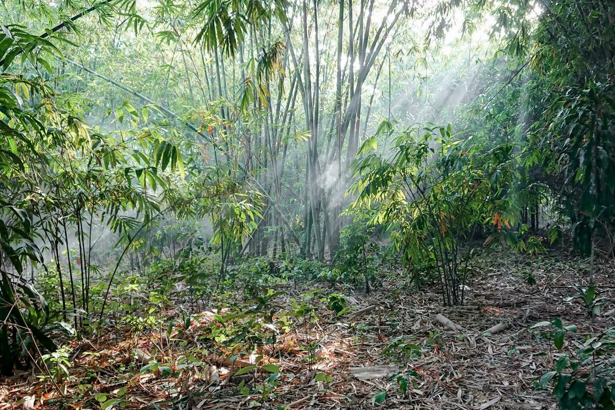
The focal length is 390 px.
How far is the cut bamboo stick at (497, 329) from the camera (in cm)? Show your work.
Edges: (483, 335), (509, 323)
Actual span: about 12.7 cm
Span in the image = sqrt((509 - 483)^2 + (335 - 323)^2) = 29 px
Depth = focal length * actual span / span in the image = 390 * 12.7 / 29 = 170.8 cm
